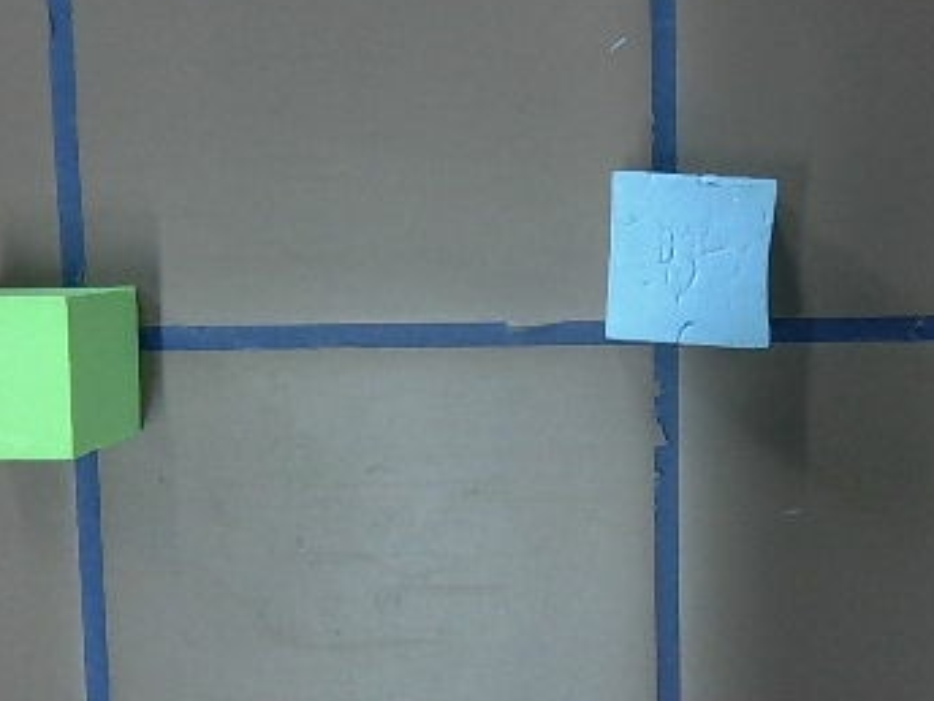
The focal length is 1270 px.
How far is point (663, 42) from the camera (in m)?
0.49
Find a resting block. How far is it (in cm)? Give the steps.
Location: (23, 373)
Endpoints: (23, 292), (23, 457)
Size in the image = 457 - 292 = 165 px
Real size: about 5.9 cm
Depth = focal length * real size / size in the image = 1270 * 5.9 / 165 = 45.4 cm
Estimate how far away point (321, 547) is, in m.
0.52
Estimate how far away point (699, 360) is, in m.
0.51
